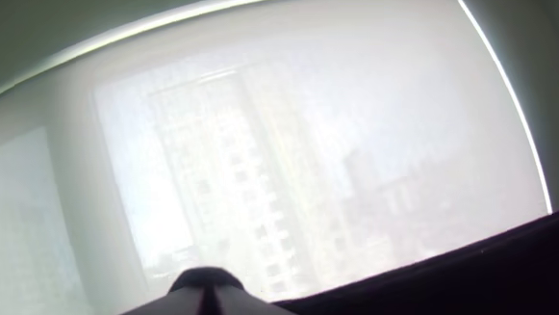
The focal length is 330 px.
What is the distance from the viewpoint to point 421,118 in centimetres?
83.4

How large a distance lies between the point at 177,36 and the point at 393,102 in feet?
1.910

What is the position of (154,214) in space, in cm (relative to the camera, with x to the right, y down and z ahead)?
(-26.8, 12.0, 67.0)

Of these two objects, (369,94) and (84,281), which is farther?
(369,94)

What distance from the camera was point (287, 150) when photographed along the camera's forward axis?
0.753m

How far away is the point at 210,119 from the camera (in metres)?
0.747

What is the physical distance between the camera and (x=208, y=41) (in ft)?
2.643

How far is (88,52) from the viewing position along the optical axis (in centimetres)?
75.6

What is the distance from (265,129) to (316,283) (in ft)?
1.182

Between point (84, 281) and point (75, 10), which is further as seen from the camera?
point (75, 10)

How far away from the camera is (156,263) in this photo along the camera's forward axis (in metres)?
0.641

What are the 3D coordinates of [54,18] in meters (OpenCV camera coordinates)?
(-0.616, -0.436, 0.742)

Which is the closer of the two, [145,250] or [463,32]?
[145,250]

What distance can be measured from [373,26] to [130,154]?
0.753 m

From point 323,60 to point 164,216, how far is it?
21.70 inches

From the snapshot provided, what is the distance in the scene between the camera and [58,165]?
0.665 m

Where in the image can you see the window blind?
[384,129]

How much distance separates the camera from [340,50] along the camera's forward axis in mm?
854
